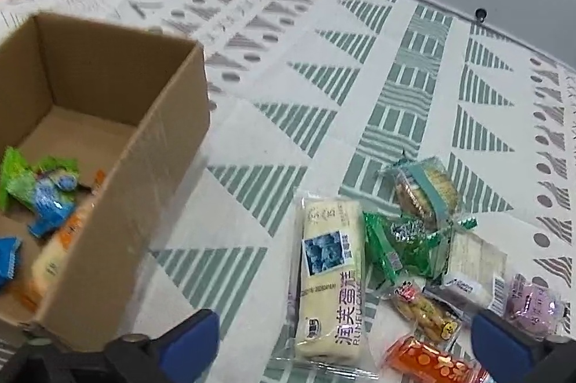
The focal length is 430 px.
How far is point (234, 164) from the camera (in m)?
0.33
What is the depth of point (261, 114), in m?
0.36
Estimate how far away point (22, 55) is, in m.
0.24
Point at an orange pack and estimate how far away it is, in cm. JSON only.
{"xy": [432, 364], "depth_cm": 24.8}
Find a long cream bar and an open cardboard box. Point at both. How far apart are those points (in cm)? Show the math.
Long cream bar: at (330, 277), depth ≈ 26.3 cm
Open cardboard box: at (159, 150), depth ≈ 22.3 cm
Gap in the image plane ≈ 12.0 cm
Depth gap = 26.3 - 22.3 = 4.0 cm
Total distance = sqrt(gap in the image plane^2 + depth gap^2) = sqrt(12.0^2 + 4.0^2) = 12.6 cm
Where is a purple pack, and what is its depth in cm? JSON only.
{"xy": [533, 306], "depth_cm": 29.7}
